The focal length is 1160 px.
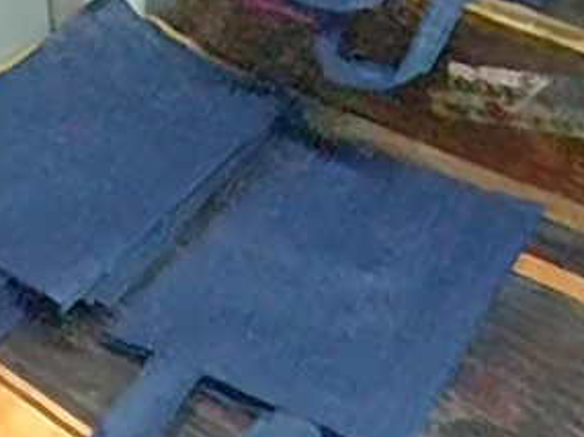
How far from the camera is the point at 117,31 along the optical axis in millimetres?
1241

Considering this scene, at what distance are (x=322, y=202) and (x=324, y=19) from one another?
198 millimetres

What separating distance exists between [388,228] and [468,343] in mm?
140

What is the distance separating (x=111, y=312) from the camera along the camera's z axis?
936 mm

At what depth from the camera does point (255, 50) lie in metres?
1.221

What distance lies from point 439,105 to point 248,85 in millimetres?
211

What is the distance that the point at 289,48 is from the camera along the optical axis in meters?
1.187

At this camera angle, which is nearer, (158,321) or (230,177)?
(158,321)

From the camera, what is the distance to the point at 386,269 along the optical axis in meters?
0.995

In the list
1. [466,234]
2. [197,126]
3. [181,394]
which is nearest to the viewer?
[181,394]

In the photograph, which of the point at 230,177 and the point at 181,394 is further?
the point at 230,177

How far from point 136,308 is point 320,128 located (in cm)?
33.5

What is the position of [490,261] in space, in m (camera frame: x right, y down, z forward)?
(0.173, 0.038, 1.030)

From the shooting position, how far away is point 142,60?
124.0cm

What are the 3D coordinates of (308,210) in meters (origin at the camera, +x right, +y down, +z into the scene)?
(0.015, -0.007, 1.050)

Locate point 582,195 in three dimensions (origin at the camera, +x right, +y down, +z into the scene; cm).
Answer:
(26.9, -2.1, 109.7)

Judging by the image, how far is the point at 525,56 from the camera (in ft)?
3.474

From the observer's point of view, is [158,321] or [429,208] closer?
[158,321]

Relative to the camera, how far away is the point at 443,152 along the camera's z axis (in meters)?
1.138

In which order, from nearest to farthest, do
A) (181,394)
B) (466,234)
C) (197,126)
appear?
(181,394)
(466,234)
(197,126)

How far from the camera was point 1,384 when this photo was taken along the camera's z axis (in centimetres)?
87.4

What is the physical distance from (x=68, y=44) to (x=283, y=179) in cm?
30.0

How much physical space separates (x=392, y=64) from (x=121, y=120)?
0.279m
